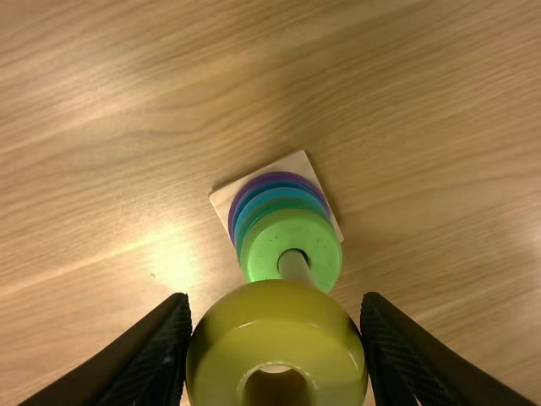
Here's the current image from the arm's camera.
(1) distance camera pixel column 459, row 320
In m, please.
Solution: 0.320 m
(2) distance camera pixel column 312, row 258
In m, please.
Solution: 0.170 m
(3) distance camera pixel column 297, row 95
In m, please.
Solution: 0.269 m
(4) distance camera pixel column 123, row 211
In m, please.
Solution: 0.275 m
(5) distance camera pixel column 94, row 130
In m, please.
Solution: 0.261 m
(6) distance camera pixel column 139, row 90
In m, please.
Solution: 0.259 m
